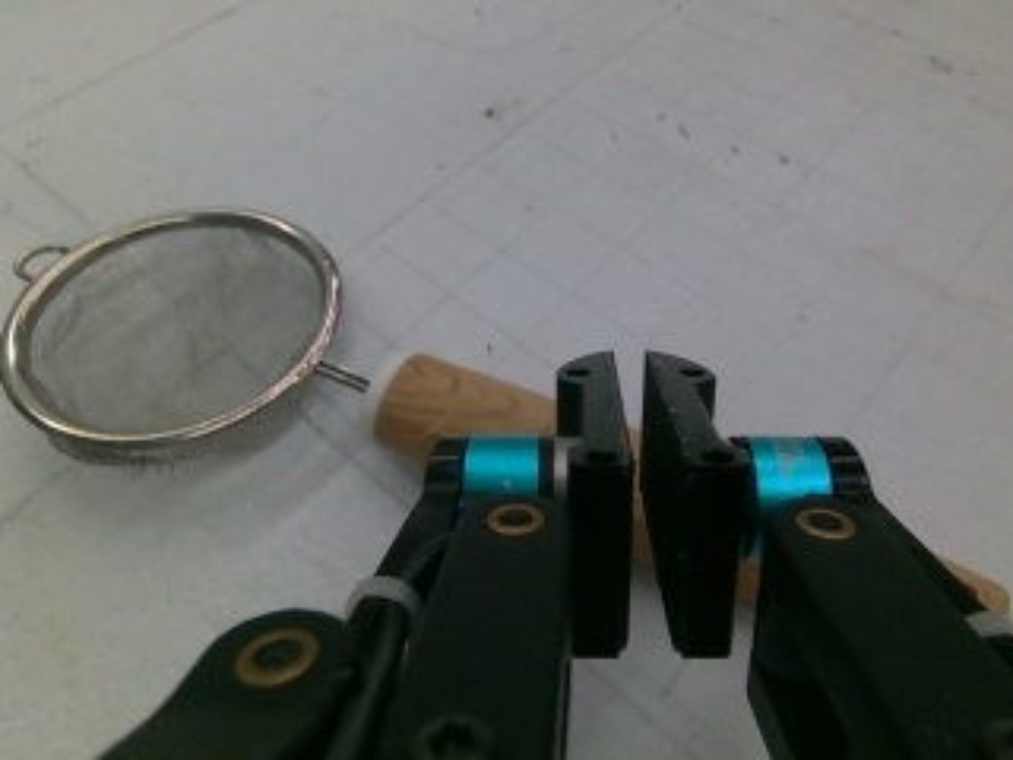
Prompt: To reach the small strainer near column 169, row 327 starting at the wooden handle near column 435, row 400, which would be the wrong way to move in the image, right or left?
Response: right

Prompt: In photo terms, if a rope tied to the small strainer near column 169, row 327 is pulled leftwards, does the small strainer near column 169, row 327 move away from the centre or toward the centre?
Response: away from the centre

